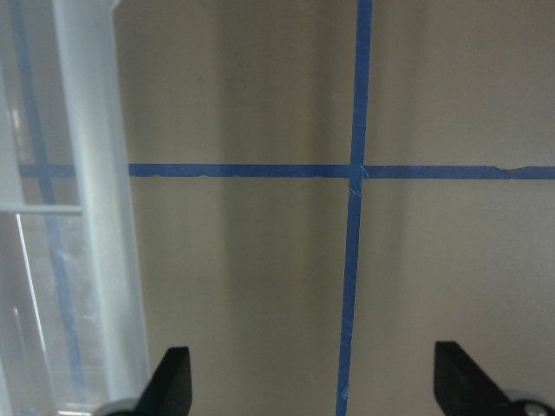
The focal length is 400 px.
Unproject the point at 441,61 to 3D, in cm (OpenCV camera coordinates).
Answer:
(11.2, -10.2, 27.9)

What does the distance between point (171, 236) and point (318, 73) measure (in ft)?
0.548

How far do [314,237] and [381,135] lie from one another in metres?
0.093

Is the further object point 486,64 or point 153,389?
point 486,64

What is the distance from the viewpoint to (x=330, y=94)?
0.287 meters

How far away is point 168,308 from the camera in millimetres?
339

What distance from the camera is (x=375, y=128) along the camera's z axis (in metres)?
0.293

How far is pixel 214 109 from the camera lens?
0.955ft

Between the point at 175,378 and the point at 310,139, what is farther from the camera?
the point at 310,139

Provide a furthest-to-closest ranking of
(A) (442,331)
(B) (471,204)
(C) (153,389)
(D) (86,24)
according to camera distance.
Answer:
(A) (442,331) > (B) (471,204) > (D) (86,24) > (C) (153,389)

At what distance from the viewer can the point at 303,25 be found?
0.274m

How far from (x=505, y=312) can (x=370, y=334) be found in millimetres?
112

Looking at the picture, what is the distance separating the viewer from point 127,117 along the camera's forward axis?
11.56 inches

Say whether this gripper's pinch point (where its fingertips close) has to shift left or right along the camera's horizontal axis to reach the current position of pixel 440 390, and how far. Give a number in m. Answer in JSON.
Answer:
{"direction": "right", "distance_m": 0.044}

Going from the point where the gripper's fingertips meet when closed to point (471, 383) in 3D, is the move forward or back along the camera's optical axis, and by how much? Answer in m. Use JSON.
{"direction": "back", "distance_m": 0.044}

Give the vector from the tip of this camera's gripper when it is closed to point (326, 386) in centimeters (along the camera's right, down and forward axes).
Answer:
(3.0, 10.2, 20.0)

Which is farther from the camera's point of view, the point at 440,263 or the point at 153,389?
the point at 440,263

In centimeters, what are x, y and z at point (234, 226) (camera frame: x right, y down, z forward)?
(-3.5, 1.5, 31.7)

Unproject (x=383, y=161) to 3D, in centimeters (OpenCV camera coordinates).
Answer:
(7.8, -3.5, 30.0)

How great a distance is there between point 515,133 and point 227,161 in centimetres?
21.1

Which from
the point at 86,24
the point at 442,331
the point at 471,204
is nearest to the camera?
the point at 86,24

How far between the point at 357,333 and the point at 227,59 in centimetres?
24.2

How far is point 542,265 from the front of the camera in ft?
1.057

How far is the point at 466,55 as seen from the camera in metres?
0.277

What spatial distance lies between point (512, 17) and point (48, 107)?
12.96 inches

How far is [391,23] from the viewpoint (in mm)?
272

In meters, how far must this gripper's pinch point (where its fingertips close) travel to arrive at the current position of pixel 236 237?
0.170
